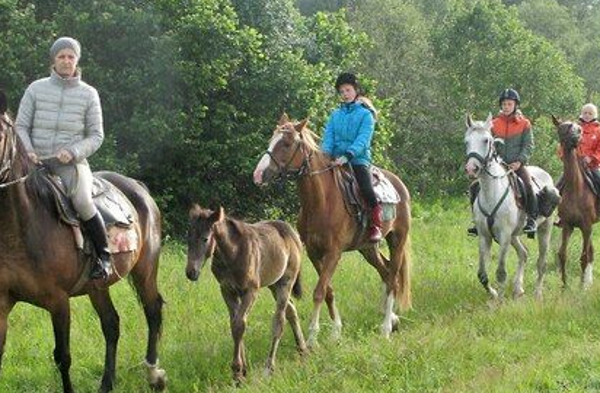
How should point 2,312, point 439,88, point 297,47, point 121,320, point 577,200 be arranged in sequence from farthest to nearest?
point 439,88
point 297,47
point 577,200
point 121,320
point 2,312

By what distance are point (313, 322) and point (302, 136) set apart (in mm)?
2197

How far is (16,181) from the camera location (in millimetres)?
7838

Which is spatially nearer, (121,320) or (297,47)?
(121,320)

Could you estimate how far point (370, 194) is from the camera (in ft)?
37.1

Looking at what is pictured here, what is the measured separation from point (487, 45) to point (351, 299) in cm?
2772

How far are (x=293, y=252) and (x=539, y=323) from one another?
3.32 meters

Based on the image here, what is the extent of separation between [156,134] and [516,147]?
28.3 ft

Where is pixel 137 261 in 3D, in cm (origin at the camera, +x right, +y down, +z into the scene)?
(-181, 73, 1004)

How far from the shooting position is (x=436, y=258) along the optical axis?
17363 mm

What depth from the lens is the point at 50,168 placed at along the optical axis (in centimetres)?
843

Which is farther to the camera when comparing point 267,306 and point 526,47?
point 526,47

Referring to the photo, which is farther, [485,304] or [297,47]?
[297,47]

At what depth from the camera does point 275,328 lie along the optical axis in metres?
9.57

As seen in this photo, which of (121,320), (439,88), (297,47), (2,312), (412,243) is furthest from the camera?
(439,88)

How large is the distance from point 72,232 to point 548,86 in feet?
113

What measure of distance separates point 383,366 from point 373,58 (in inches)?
1238

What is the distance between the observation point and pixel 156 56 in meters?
20.0

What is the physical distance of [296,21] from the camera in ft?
80.8

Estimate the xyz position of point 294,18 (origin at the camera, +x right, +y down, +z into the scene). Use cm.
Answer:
(-12, -484, 2467)

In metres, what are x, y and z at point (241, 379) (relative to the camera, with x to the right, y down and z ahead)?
(-0.59, 1.84, 8.93)

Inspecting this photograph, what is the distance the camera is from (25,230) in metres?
8.04

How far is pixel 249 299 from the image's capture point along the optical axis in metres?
9.32
